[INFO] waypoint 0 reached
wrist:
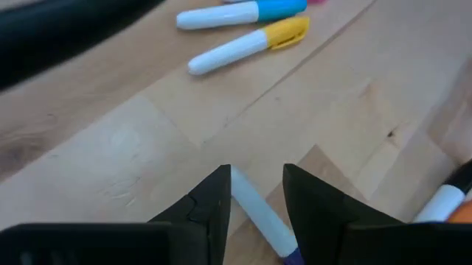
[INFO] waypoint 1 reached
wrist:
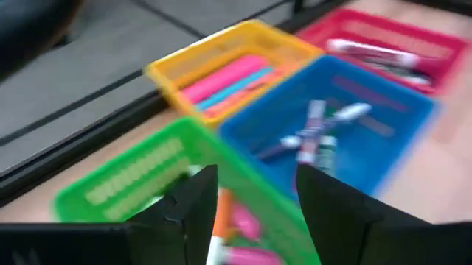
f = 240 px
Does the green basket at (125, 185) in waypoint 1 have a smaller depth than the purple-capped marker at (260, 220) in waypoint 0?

no

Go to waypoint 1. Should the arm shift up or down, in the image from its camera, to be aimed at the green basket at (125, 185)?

down

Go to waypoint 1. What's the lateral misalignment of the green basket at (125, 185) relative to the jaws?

9.8cm left

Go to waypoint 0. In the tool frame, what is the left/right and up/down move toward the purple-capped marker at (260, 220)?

0.1cm right, 2.1cm down

